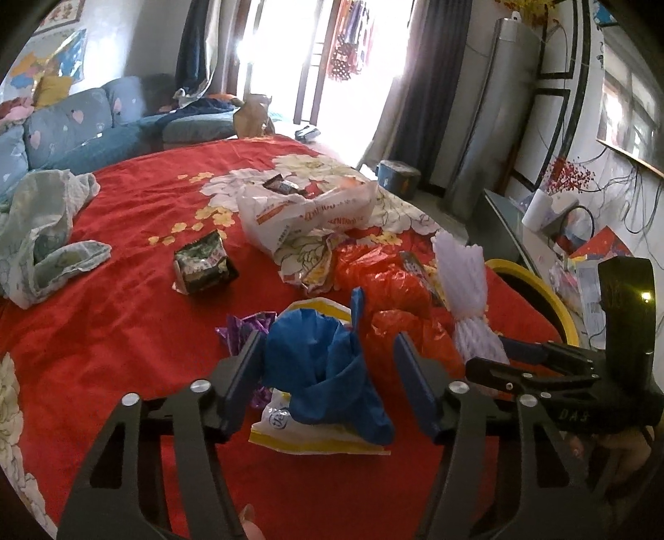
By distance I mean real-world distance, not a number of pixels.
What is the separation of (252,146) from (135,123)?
200.3 cm

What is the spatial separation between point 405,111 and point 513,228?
4.494 ft

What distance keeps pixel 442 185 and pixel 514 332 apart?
213.3 centimetres

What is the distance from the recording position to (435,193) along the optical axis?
81.42 inches

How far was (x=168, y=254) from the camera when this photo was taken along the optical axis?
0.219m

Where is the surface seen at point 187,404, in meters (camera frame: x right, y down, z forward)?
(-0.044, 0.040, 0.061)

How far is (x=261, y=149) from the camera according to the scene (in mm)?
507

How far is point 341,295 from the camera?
22.0cm

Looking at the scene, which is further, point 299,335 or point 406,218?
point 406,218

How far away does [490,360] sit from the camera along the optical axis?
0.153m

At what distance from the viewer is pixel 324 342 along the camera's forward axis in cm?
11.6

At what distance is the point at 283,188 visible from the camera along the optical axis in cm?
34.1

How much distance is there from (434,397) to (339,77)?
318.5cm

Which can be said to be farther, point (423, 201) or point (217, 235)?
point (423, 201)

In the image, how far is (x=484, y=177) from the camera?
1594 millimetres

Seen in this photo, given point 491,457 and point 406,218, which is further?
point 406,218

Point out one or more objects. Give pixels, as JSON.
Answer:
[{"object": "crumpled pale green cloth", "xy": [45, 232]}, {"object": "bright glass door", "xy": [327, 62]}]

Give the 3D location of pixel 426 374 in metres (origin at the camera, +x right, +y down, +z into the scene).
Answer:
(0.034, 0.037, 0.082)
